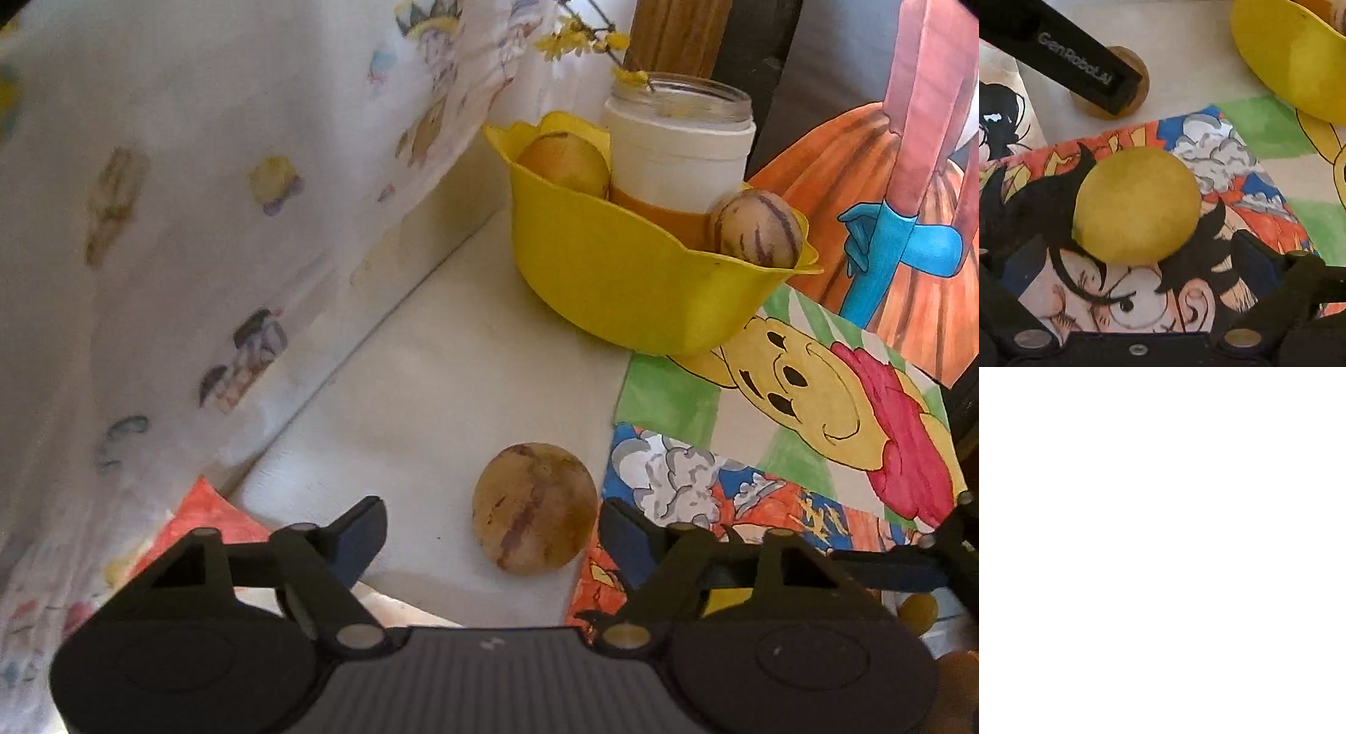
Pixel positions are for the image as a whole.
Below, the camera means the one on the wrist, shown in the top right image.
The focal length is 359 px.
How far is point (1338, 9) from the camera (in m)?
0.181
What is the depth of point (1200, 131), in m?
0.241
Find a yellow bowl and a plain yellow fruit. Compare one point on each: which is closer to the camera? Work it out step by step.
Yellow bowl: at (1302, 59), depth ≈ 21.8 cm
Plain yellow fruit: at (1137, 207), depth ≈ 14.9 cm
Depths: 14.9 < 21.8
Closer to the camera: plain yellow fruit
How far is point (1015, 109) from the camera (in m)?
0.222
